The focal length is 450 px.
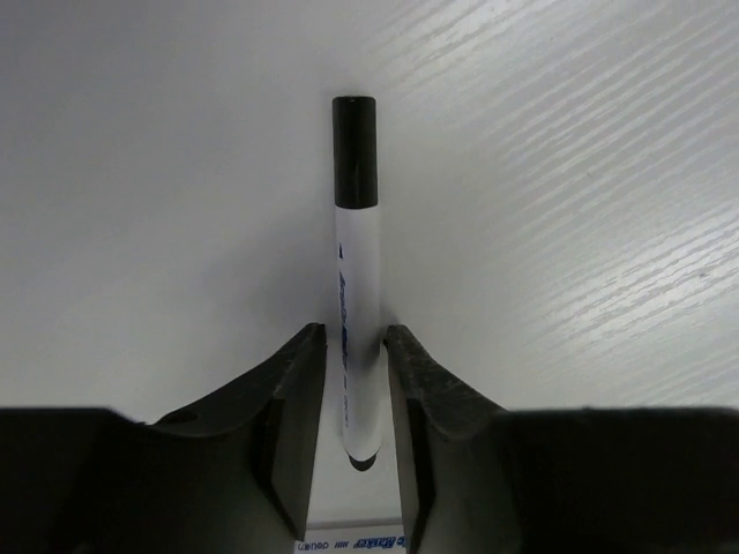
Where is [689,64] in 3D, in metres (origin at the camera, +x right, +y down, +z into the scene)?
(0.080, -0.056, 0.113)

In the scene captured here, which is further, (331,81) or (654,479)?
(331,81)

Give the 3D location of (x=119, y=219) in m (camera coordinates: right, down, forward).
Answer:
(-0.081, -0.020, 0.144)

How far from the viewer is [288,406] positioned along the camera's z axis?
8.7 centimetres

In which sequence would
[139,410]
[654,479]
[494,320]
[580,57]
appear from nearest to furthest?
1. [654,479]
2. [580,57]
3. [494,320]
4. [139,410]

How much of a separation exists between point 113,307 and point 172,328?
0.071 feet

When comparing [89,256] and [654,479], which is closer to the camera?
[654,479]

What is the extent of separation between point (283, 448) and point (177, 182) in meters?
0.09

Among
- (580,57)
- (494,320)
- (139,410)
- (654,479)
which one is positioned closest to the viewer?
(654,479)

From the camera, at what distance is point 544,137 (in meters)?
0.12

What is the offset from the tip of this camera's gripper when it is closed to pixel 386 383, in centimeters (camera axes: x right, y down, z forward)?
(1.0, 1.8, 0.4)

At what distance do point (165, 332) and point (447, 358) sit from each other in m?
0.10

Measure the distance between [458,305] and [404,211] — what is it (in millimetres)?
34

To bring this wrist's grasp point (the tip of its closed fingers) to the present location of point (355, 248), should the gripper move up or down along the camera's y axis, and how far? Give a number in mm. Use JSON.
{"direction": "up", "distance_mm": 26}

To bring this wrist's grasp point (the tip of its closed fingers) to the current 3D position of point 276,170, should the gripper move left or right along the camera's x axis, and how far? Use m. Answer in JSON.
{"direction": "left", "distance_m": 0.023}

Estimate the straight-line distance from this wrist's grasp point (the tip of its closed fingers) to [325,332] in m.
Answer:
0.01

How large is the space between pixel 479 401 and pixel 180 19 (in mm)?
126

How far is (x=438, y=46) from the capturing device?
0.389ft

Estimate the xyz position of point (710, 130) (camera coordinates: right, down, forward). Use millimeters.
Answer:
(89, -40, 118)

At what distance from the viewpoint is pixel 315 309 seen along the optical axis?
0.15m

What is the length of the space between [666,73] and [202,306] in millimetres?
150

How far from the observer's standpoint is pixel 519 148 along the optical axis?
124 mm

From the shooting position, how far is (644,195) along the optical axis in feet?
0.41

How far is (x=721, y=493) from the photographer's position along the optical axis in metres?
0.03

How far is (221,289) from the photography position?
14.8 centimetres

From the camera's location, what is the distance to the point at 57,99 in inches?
5.27
